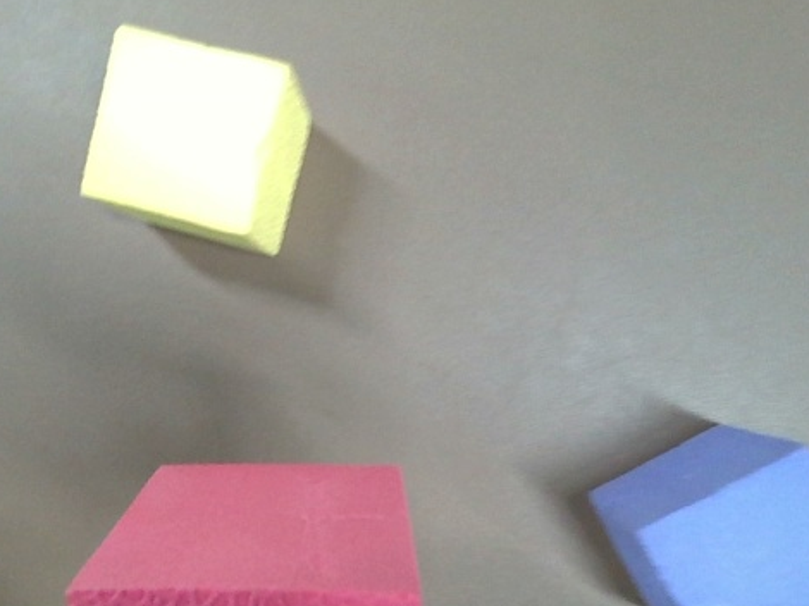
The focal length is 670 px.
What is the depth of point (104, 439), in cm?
30.6
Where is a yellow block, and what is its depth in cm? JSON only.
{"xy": [200, 129], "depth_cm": 22.8}
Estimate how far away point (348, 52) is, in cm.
27.6
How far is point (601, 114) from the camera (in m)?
0.264
